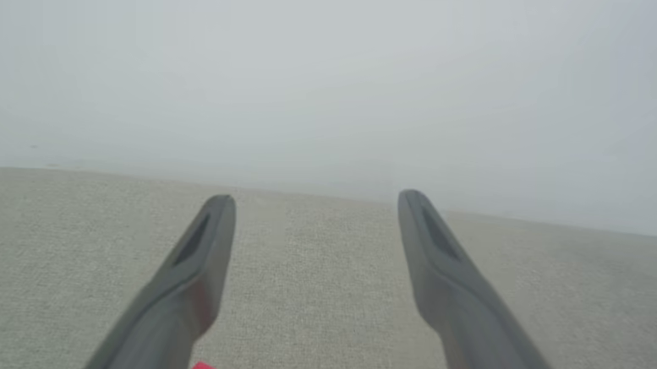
In three-dimensional space, how far apart are the spot at pixel (82,184) and the spot at pixel (166,78)?
=> 8.2 inches.
If you measured straight from the spot at pixel (617,342) to the spot at pixel (656,329) with a ruler, what would you get?
=> 2.3 inches.
How much is the distance from the spot at pixel (188,150) to the spot at pixel (604,348)?
=> 22.3 inches.
What is the distance between the camera and the spot at pixel (212,138)?
=> 24.8 inches.
Work out whether the spot at pixel (188,150) or the spot at pixel (617,342) is the more distant one.
=> The spot at pixel (188,150).
Give me the depth of the spot at pixel (656,329).
=> 14.2 inches.
Find which of the spot at pixel (82,184) and the spot at pixel (604,348) lies farther from the camera.
=> The spot at pixel (82,184).
